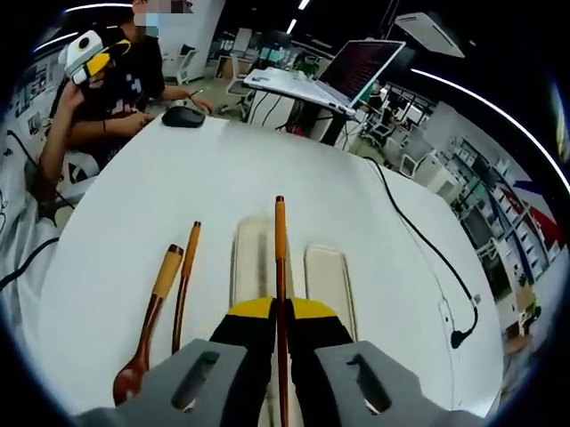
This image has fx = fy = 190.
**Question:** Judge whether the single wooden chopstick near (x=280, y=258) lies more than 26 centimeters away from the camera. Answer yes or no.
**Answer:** No

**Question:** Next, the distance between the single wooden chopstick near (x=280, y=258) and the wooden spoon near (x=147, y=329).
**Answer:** About 12.5 centimeters.

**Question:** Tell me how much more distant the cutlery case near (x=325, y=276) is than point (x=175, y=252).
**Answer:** The gap is 4.5 centimeters.

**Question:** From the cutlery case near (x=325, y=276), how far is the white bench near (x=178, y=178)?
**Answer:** Looks like 22.6 centimeters.

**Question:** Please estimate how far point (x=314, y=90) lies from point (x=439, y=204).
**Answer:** Estimated: 64.6 centimeters.

